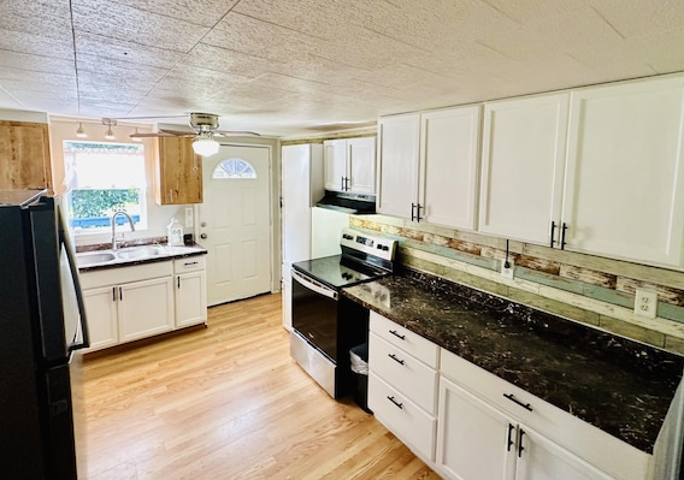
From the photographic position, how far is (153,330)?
3.74 meters

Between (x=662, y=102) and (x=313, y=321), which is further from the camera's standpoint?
(x=313, y=321)

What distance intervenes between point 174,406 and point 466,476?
2.12 metres

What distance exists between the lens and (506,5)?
904mm

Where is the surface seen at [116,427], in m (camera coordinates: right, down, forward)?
(-1.57, 1.30, 2.59)

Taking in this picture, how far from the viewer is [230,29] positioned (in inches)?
42.6

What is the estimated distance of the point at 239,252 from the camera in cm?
496

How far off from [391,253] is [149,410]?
220cm

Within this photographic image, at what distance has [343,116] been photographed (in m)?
2.82

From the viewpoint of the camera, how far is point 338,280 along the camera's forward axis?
2.93 metres

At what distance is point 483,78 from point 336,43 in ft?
2.44

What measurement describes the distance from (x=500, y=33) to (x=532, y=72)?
1.72 feet

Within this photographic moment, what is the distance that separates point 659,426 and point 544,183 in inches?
43.0

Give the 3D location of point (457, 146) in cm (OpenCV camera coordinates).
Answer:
(69, -56, 228)

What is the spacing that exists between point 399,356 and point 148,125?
11.3ft

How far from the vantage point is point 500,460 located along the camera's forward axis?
5.86 feet

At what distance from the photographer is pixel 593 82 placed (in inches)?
64.2

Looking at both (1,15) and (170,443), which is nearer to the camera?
(1,15)

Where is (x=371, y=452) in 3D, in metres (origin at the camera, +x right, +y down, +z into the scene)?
(0.19, 1.37, 2.41)

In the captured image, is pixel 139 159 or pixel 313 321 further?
pixel 139 159

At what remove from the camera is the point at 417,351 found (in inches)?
86.1

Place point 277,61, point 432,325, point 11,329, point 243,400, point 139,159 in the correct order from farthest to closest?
point 139,159
point 243,400
point 432,325
point 277,61
point 11,329

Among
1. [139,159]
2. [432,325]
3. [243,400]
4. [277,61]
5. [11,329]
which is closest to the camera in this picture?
[11,329]
